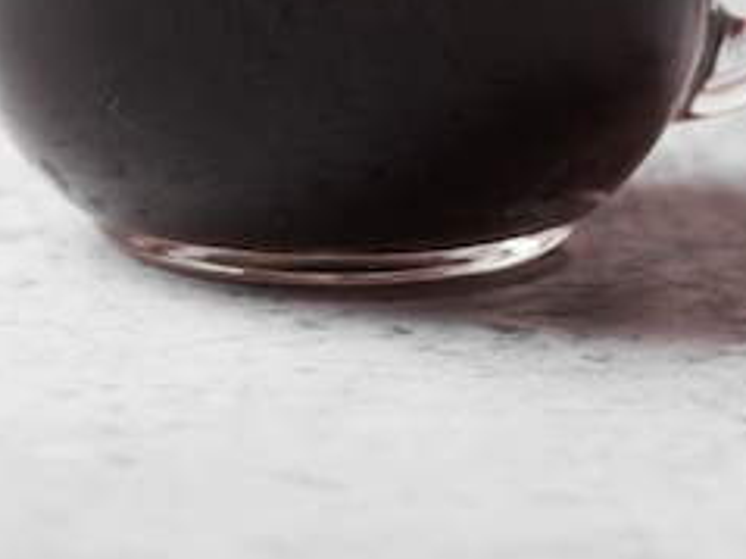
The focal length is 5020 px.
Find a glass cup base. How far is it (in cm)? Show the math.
Position in the image: (348, 263)
Endpoints: (117, 245), (557, 251)
Span in pixels = √((557 − 117)² + (251 − 245)²) = 440 px
Physical span ≈ 4.9 cm
Distance = focal length × physical span / span in pixels = 5020 × 4.9 / 440 = 55.9 cm
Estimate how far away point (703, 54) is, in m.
0.565
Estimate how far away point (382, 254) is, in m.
0.546
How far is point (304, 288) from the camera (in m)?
0.553
